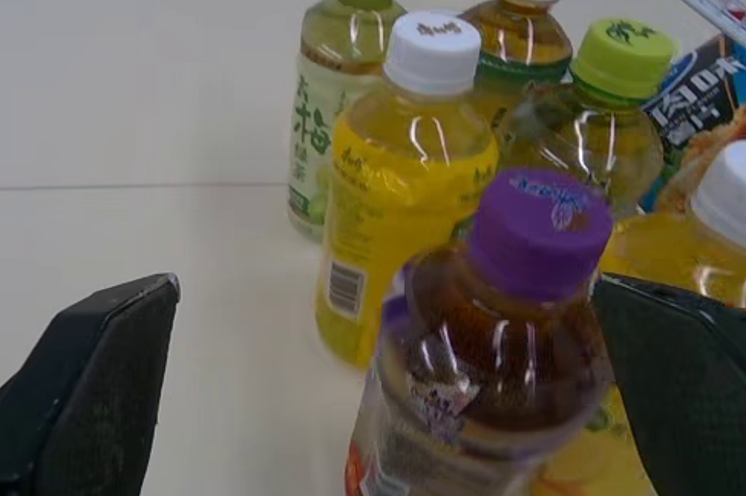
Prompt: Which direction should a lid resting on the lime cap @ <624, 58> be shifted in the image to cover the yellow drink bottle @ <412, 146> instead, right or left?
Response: left

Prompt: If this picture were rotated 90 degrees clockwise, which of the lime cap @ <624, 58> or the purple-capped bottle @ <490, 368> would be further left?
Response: the purple-capped bottle

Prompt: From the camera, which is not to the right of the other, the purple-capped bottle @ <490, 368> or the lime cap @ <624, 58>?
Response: the purple-capped bottle

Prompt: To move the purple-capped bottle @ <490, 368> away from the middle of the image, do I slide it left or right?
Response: right

